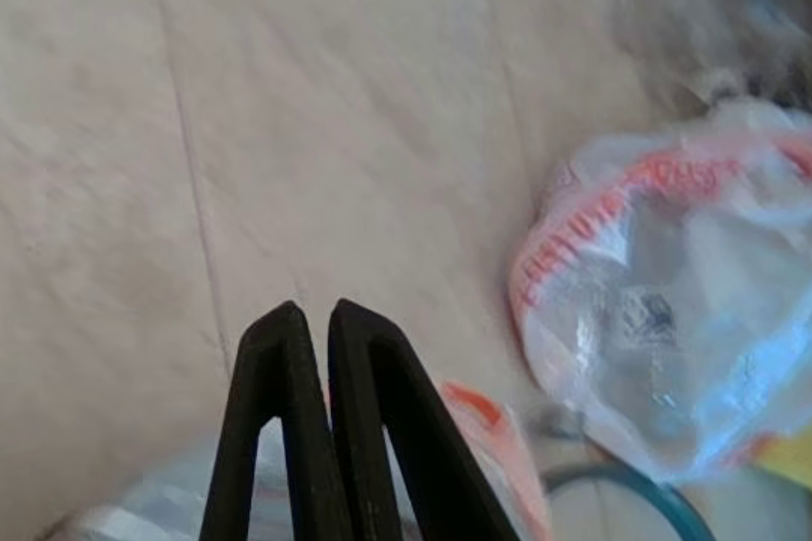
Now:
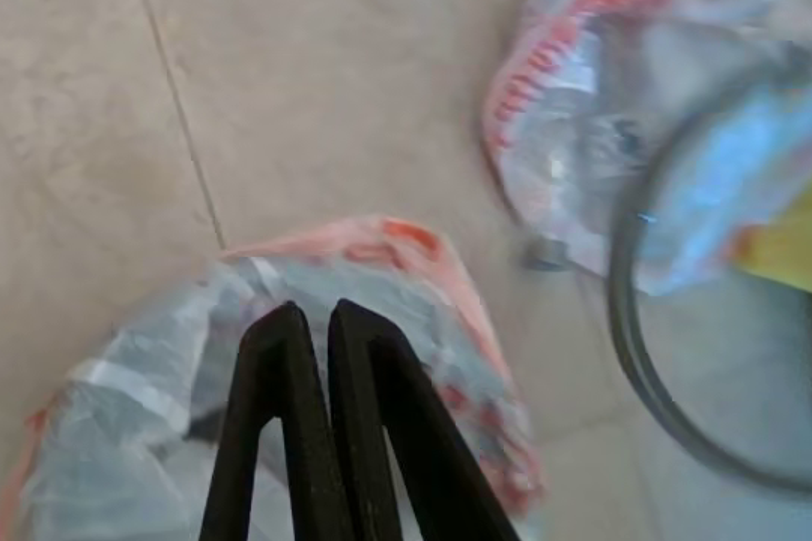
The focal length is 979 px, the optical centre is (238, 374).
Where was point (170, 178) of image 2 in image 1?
[183, 292]
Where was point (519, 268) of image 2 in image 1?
[532, 433]
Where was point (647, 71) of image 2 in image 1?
[685, 254]
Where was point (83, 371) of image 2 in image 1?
[97, 520]
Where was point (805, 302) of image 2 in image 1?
[811, 506]
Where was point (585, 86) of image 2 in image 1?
[618, 256]
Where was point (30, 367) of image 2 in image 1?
[5, 479]
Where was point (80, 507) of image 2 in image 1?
out of view
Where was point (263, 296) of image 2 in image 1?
hidden
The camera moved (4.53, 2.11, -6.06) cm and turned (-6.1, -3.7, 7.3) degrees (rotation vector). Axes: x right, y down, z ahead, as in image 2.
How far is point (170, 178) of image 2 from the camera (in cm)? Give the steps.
In image 1: (183, 292)
Lens distortion: small
Corrected for the turn = (183, 292) rotated by (6.1, 3.7, -7.3) degrees = (229, 190)
Disparity in x = 229 − 170 = 59 px
Pixels from centre = 229 − 238 = -9 px
Depth = (focal length × move right − pixels from centre × move ahead) ÷ disparity = (979 × 4.53 − (-9) × (-6.06)) ÷ 59 = (4434.87 − 54.54) ÷ 59 = 4380.33 ÷ 59 = 74.2 cm
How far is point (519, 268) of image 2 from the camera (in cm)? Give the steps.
In image 1: (532, 433)
Lens distortion: small
Corrected for the turn = (532, 433) rotated by (6.1, 3.7, -7.3) degrees = (601, 286)
Disparity in x = 601 − 519 = 82 px
Pixels from centre = 601 − 238 = 363 px
Depth = (focal length × move right − pixels from centre × move ahead) ÷ disparity = (979 × 4.53 − 363 × (-6.06)) ÷ 82 = (4434.87 − (-2199.78)) ÷ 82 = 6634.65 ÷ 82 = 80.9 cm
